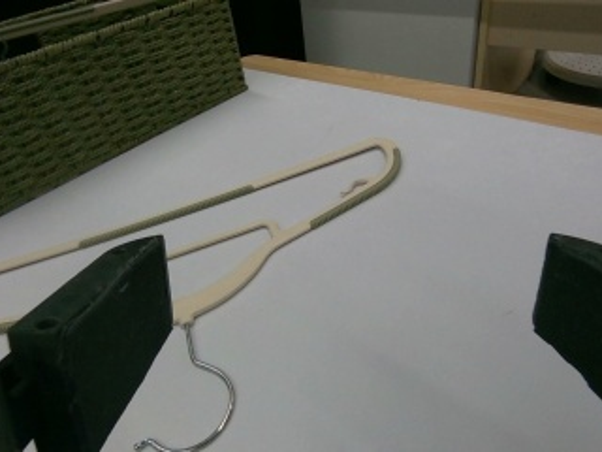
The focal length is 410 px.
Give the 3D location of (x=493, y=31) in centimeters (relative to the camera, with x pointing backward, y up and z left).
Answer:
(-131.1, 63.9, -63.4)

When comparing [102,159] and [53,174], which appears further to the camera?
[102,159]

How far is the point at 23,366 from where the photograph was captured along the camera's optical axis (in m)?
0.062

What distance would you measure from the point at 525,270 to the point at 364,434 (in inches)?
5.47

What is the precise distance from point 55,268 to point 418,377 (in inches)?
10.92

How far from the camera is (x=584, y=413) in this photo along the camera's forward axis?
0.577ft

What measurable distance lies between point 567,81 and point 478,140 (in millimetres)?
1711

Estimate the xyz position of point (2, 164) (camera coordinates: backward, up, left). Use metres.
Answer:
(-0.379, 0.056, 0.271)

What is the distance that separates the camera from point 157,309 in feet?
0.289

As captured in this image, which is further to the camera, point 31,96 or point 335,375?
point 31,96

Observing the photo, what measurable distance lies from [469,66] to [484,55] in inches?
2.29

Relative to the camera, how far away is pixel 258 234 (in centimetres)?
31.2

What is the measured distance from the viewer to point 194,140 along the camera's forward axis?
0.456 metres

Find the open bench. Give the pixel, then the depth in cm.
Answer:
(499, 189), 30.5 cm

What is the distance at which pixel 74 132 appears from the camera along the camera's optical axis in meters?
0.413

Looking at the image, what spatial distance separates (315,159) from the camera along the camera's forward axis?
1.257 feet

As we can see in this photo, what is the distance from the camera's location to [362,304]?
245 mm

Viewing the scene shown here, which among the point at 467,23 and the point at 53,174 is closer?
the point at 53,174
